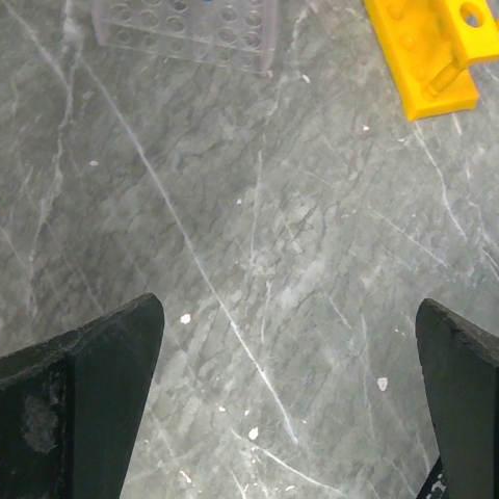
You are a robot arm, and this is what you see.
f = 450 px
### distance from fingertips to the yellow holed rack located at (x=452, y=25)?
28.5cm

